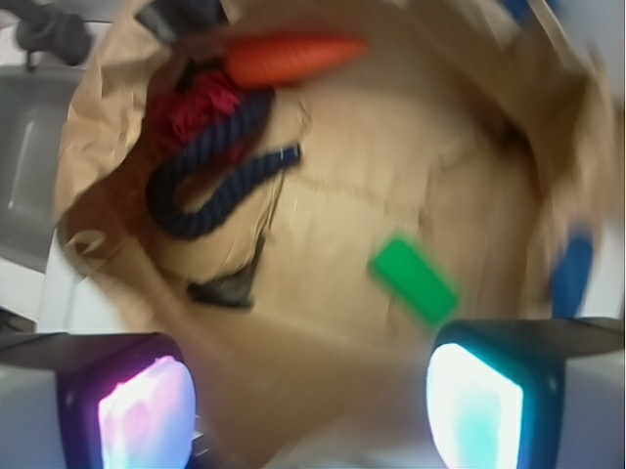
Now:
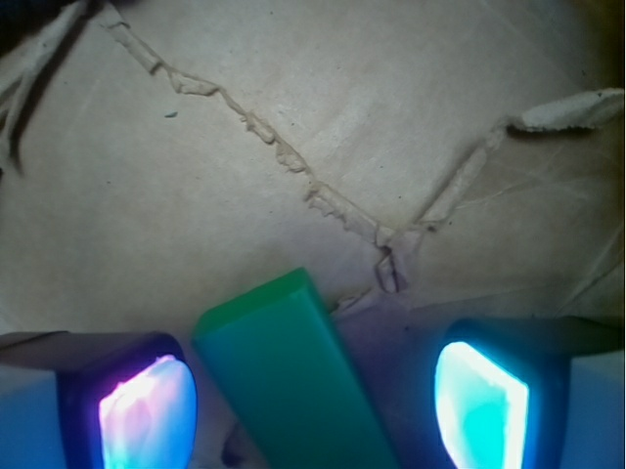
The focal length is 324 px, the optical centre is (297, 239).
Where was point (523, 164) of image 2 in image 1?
[452, 165]
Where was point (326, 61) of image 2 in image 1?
[372, 161]
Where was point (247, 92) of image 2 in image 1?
[351, 181]
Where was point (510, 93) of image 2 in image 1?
[437, 144]
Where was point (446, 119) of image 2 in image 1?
[419, 162]
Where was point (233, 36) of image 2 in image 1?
[338, 166]
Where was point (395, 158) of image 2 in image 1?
[409, 182]
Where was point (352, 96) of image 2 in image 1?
[386, 168]
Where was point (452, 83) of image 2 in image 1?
[416, 150]
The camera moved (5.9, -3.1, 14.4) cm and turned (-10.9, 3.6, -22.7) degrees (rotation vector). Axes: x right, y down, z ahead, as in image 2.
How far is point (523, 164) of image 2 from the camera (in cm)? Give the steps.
In image 1: (452, 165)
Lens distortion: too large to triangulate
Estimated depth ≈ 7.6 cm
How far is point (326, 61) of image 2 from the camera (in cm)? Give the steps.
In image 1: (372, 161)
Lens distortion: small
Without the rotation = (372, 161) rotated by (10.9, -3.6, 22.7) degrees = (392, 129)
Parallax in y = 129 - 61 = 68 px
Pixels from centre = 129 - 239 = -110 px
Depth = (focal length · move down - pixels from centre · move ahead) / parallax = (324 · (-3.1) - (-110) · 14.4) / 68 = (-1004.4 - (-1584)) / 68 = 579.6 / 68 = 8.5 cm
